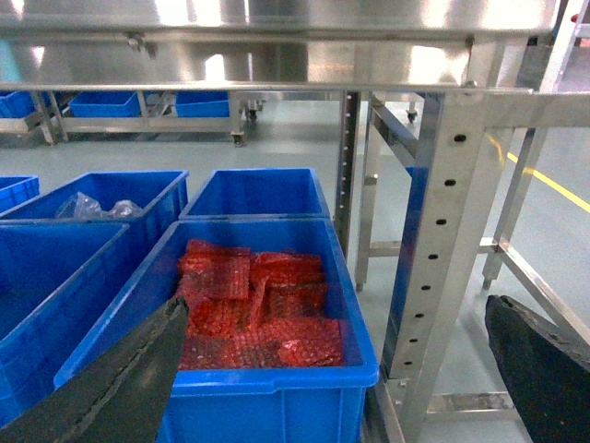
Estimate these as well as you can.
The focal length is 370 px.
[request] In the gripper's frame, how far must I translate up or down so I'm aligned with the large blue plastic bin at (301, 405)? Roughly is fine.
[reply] 31 centimeters down
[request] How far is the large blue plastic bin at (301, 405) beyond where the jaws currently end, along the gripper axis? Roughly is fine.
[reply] 18 centimeters
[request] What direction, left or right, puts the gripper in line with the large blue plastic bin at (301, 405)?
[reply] left
